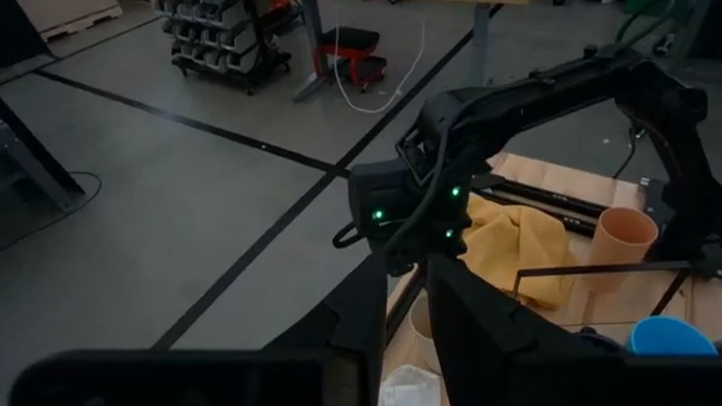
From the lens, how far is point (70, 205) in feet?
7.84

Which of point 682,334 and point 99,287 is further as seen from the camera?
point 99,287

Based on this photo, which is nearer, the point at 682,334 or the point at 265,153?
the point at 682,334

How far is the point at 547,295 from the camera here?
0.62 metres

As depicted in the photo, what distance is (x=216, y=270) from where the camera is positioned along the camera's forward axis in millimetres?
1927

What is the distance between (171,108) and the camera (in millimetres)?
3187

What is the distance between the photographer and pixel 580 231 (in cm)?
73.6

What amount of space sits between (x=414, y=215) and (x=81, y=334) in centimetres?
189.4

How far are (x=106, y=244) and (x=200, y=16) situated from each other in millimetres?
1935

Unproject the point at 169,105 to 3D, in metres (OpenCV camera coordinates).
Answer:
(-1.491, -0.759, 3.208)

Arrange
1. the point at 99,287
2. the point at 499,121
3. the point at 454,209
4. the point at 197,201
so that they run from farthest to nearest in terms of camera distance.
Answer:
the point at 197,201, the point at 99,287, the point at 454,209, the point at 499,121

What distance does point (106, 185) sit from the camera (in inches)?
98.97

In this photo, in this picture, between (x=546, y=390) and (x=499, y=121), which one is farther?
(x=499, y=121)

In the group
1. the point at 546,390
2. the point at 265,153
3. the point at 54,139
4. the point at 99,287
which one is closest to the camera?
the point at 546,390

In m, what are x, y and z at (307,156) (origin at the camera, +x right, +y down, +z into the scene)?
(-0.328, -0.288, 2.553)

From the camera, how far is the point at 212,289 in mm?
1845

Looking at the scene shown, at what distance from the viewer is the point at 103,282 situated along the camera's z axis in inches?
76.47

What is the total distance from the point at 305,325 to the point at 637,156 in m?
2.62

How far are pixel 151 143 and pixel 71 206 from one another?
2.161 feet

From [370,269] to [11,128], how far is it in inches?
106.60

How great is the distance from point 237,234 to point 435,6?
3.36 metres

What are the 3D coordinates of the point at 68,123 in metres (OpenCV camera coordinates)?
(-2.209, -0.604, 3.125)

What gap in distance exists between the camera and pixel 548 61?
308.7 centimetres
